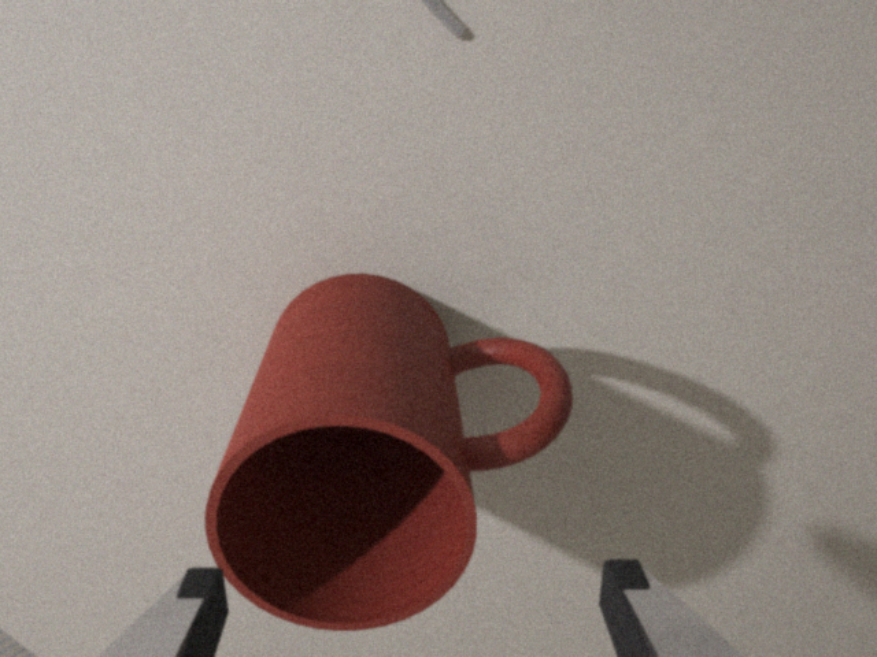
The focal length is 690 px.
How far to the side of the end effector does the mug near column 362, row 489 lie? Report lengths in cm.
left by 1.8
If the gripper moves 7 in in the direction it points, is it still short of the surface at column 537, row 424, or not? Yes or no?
No.
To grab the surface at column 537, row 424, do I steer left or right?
right
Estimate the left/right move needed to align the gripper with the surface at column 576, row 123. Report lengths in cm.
right by 6.0
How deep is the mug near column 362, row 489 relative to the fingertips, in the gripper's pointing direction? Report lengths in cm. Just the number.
11.8
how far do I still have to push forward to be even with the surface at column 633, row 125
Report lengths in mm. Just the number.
156
